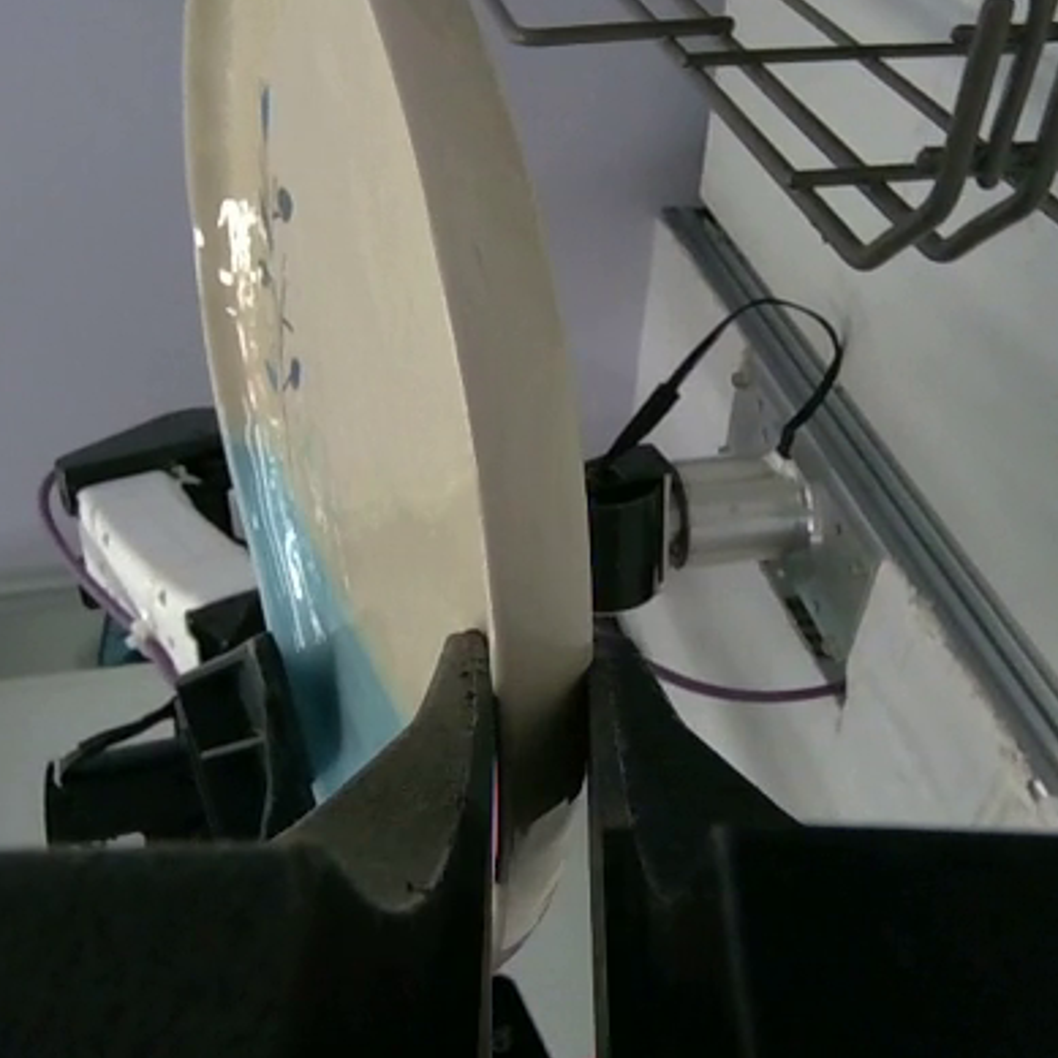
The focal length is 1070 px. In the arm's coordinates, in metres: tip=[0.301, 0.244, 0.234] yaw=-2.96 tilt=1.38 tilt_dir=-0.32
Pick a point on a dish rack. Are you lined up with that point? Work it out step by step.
Dish rack: pixel (1024, 69)
Going straight down, the gripper lands: right of the picture
Offset right in the picture ≈ -0.053 m
Offset up in the picture ≈ 0.078 m
Picture right, in the arm's axes = (cos(yaw), sin(yaw)) = (cos(-2.96), sin(-2.96)) = (-0.984, -0.181)
Picture up, in the arm's axes = (-sin(yaw), cos(yaw)) = (0.181, -0.984)
Move = offset right × picture right + offset up × picture up = -0.053 × (-0.984, -0.181) + 0.078 × (0.181, -0.984) = (0.066, -0.067) m
Goal = tip + move = (0.301, 0.244) + (0.066, -0.067) = (0.367, 0.177) m
Distance to move = √(0.066² + (-0.067)²) = 0.094 m
Lined up (within 0.02 m)? 0.094 ≥ 0.02, so no
